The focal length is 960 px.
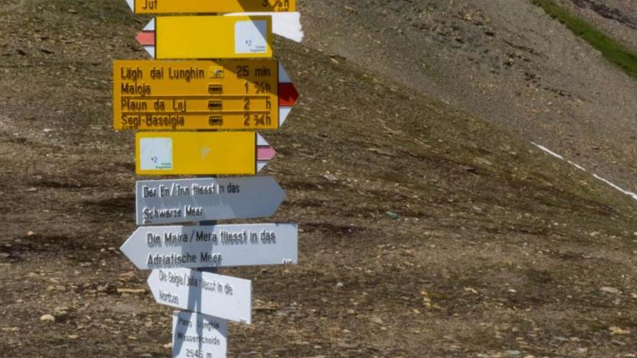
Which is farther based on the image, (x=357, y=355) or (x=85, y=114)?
(x=85, y=114)

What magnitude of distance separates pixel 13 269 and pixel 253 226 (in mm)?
11053

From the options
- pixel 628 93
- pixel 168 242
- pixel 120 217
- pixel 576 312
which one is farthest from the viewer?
pixel 628 93

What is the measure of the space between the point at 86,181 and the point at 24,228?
4027 millimetres

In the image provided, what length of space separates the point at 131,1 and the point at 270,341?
7.91 m

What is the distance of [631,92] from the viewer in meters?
56.9

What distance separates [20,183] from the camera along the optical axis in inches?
849

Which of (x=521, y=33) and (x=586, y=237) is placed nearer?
(x=586, y=237)

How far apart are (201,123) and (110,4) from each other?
35.3 meters

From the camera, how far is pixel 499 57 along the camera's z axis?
182 feet

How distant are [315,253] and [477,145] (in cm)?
1692

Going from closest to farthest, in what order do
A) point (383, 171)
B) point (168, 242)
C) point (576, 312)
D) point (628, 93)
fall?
point (168, 242) → point (576, 312) → point (383, 171) → point (628, 93)

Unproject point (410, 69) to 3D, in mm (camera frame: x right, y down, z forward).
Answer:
(4785, -5750, 51145)

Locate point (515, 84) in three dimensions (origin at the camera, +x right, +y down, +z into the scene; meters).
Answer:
(10.67, -5.14, 53.23)

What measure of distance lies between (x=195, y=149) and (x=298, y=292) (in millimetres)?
10104

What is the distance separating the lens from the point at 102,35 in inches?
1379

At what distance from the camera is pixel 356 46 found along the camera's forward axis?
5252cm

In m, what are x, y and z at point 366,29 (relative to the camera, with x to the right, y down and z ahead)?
(2.65, -8.40, 54.66)

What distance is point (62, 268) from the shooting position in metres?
16.1

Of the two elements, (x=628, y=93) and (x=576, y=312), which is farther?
(x=628, y=93)

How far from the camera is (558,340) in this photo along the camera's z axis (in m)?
14.2

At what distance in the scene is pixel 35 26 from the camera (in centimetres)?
3449

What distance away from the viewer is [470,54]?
5500 cm
